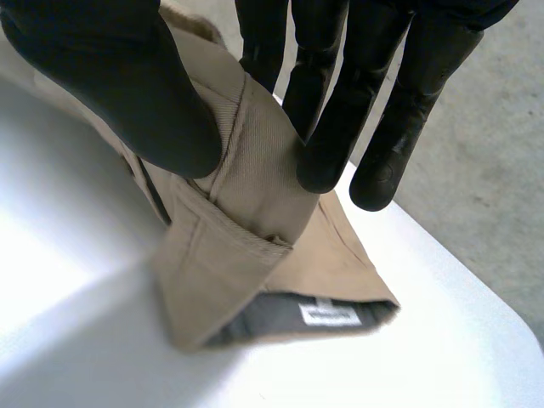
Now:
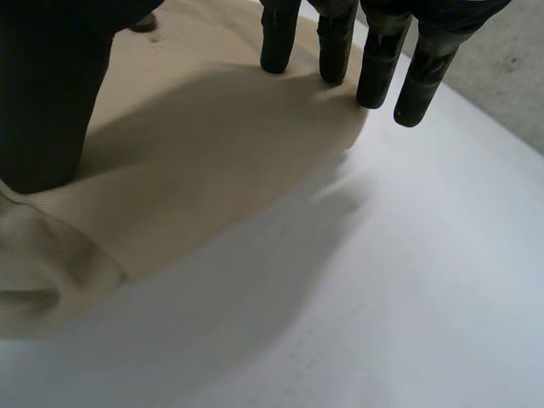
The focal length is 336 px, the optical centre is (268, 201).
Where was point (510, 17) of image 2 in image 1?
[380, 110]
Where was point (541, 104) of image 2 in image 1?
[403, 174]
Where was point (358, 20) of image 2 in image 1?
[274, 93]
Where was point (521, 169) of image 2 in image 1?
[386, 223]
